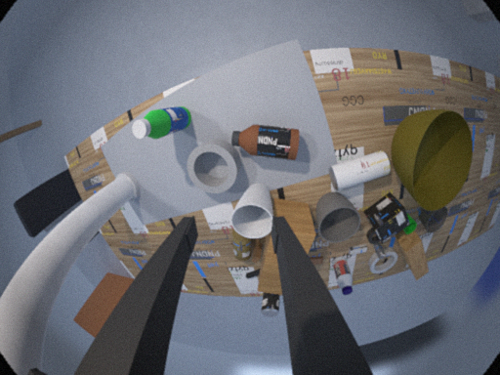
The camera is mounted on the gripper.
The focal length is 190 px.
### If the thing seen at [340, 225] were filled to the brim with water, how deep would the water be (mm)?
71

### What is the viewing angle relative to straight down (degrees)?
27

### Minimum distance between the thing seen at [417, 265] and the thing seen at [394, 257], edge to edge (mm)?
21

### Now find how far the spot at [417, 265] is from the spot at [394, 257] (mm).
90

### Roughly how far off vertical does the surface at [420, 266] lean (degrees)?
90

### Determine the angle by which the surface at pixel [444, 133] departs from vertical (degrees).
16

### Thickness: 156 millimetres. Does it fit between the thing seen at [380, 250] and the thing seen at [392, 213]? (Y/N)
N

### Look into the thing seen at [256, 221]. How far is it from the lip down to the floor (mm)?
106

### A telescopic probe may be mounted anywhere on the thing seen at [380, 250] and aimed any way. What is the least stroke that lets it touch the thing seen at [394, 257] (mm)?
26

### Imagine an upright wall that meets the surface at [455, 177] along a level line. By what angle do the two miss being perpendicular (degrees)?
84

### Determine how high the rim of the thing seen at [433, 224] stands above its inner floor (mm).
53

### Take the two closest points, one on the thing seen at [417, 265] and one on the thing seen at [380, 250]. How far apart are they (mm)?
52

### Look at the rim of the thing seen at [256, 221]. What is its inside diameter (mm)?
73

